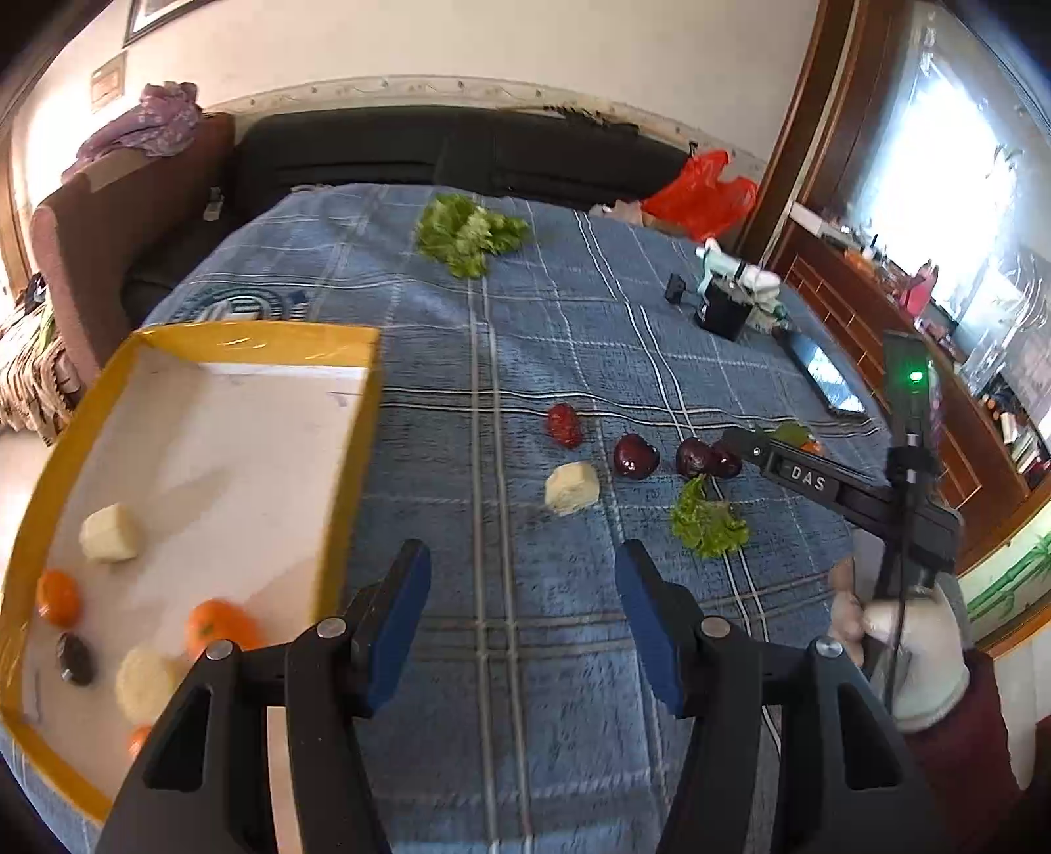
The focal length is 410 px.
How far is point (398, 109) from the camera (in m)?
1.029
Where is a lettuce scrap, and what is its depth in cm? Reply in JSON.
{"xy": [708, 518], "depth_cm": 23.9}
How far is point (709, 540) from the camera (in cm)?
22.8
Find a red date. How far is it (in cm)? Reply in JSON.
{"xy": [564, 426], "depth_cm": 25.8}
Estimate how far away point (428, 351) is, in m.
0.300
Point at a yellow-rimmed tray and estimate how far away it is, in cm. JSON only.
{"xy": [365, 420], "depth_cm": 21.7}
